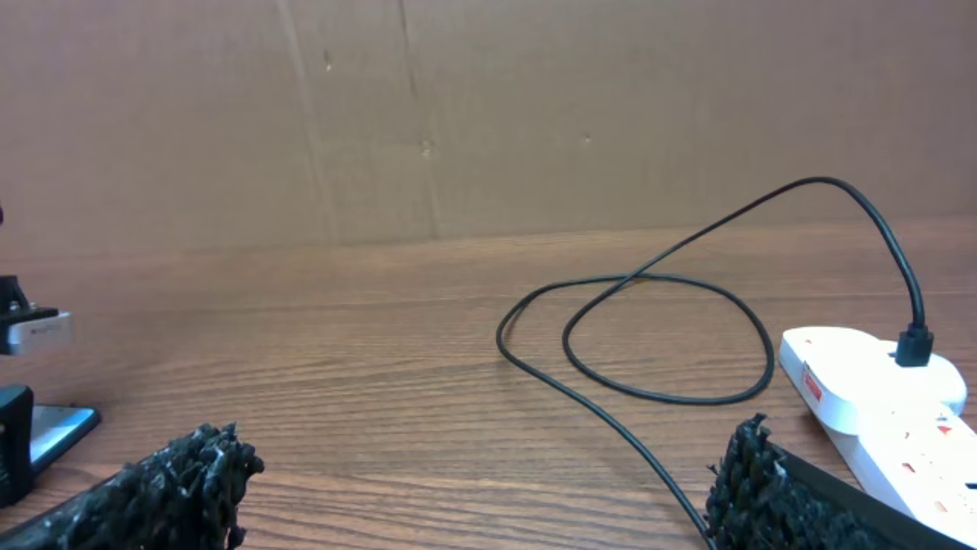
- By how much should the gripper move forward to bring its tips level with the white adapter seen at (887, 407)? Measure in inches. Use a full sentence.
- Measured along the approach axis, the fingertips are short of the white adapter seen at (887, 407) by 6 inches.
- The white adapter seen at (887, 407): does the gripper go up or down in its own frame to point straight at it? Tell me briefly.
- It's down in the gripper's frame.
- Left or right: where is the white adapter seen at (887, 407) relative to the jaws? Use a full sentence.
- In the photo, the white adapter seen at (887, 407) is found to the right of the gripper.
